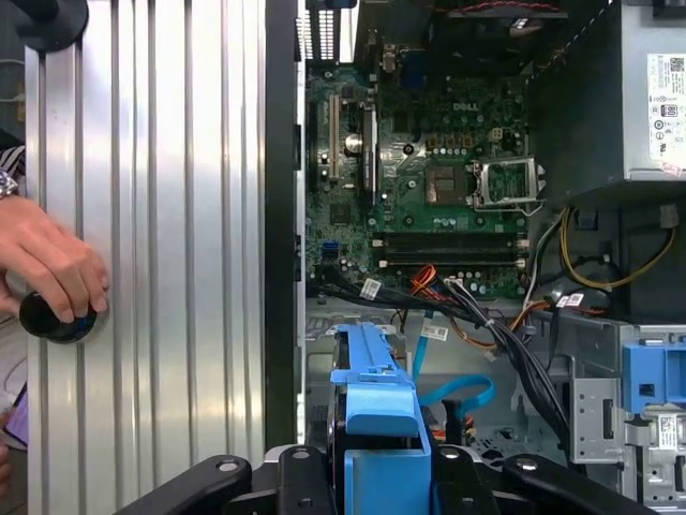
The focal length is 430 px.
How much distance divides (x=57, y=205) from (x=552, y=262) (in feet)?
1.770

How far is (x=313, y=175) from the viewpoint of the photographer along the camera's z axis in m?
0.442

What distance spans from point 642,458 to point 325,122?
0.395 m

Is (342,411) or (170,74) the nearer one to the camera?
(342,411)

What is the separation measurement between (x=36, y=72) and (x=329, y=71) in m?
0.323

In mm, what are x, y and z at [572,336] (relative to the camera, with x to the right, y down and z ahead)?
(199, 63, 361)

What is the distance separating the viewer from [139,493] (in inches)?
17.94

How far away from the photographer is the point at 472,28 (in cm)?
33.3

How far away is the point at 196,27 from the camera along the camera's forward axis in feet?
1.523

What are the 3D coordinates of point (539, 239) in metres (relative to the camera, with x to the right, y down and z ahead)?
(0.215, -0.024, 0.457)

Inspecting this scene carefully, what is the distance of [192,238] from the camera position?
1.511 feet

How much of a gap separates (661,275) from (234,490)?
1.484ft

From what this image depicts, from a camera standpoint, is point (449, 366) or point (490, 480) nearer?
point (490, 480)

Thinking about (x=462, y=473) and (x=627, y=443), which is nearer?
(x=462, y=473)

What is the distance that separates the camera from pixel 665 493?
306 mm

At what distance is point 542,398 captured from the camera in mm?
337

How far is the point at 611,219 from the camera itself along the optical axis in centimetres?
46.0
